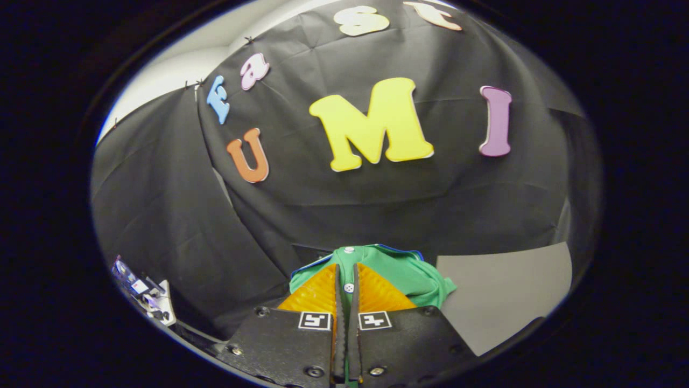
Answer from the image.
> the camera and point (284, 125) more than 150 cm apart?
no
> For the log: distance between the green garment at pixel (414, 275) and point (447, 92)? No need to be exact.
57 cm
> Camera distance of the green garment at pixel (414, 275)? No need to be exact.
13 cm
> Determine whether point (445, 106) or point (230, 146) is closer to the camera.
point (445, 106)
